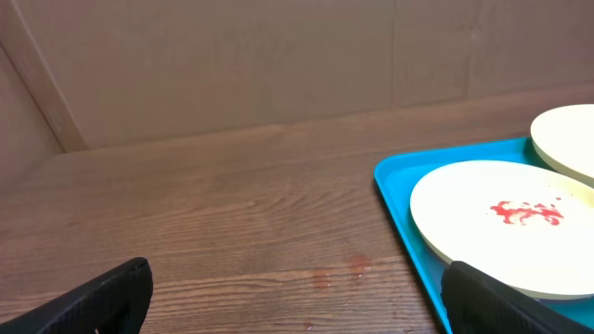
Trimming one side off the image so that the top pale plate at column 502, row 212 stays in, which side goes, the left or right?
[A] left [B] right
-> A
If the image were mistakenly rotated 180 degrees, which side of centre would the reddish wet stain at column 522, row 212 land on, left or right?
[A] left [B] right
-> A
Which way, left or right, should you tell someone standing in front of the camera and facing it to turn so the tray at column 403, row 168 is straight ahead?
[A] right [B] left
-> B
